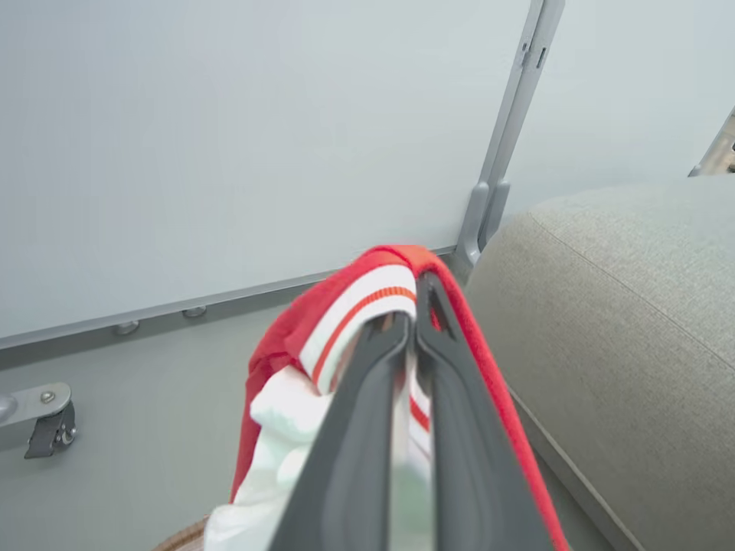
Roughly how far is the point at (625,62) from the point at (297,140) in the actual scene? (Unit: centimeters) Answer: 72.1 centimeters
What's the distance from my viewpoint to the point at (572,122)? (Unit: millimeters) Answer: 759 millimeters
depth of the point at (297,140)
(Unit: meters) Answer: 0.534 meters
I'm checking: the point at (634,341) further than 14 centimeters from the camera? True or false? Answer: true
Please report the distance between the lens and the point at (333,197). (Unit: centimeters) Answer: 62.2 centimeters
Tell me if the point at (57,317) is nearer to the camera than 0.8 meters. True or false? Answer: true
